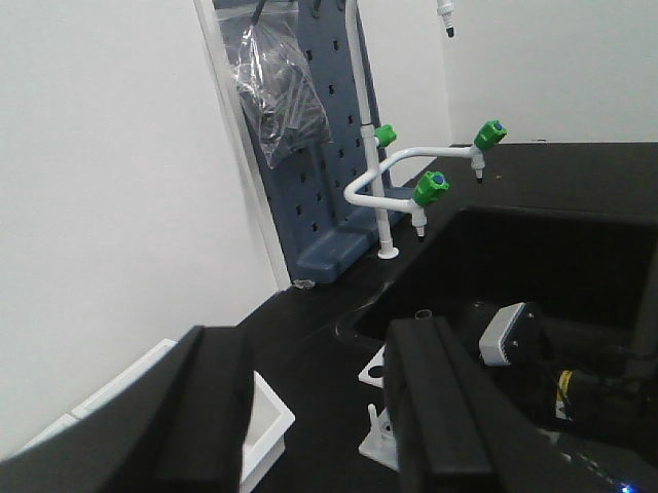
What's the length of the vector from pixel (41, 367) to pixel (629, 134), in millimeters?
1392 millimeters
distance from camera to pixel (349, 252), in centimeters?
101.0 centimeters
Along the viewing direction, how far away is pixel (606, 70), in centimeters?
127.3 centimeters
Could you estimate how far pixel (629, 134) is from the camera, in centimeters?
131.6 centimeters
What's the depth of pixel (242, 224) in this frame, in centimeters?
92.8 centimeters
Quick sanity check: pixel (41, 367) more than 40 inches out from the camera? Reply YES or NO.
NO
